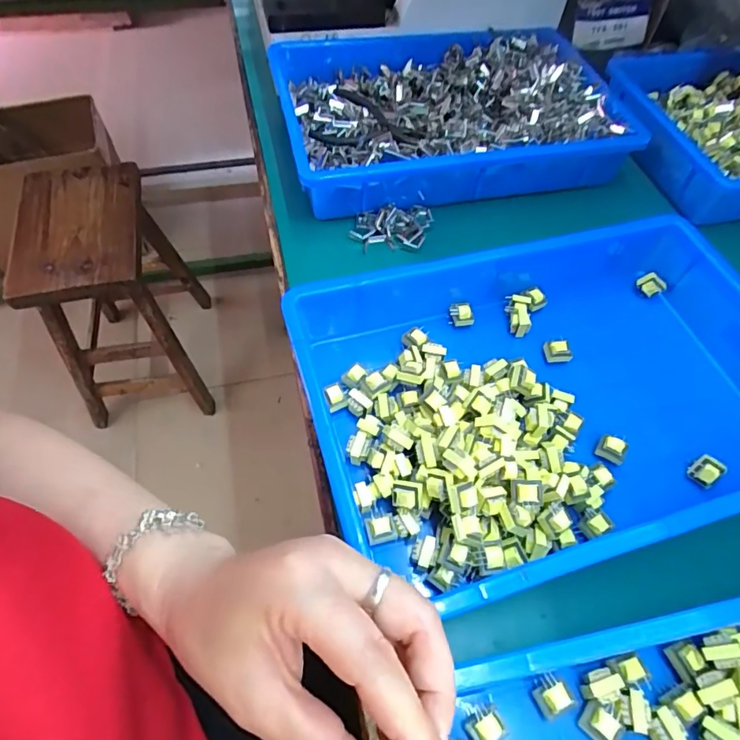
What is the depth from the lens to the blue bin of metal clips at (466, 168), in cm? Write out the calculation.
Edge pixels: (296, 171), (642, 125)
Actual size across the view ≈ 40.0 cm
Size in the image = √((642 - 296)² + (171 - 125)²) = 349 px
Focal length ≈ 490 px
Depth = focal length × actual size / size in the image = 490 × 40.0 / 349 = 56.2 cm
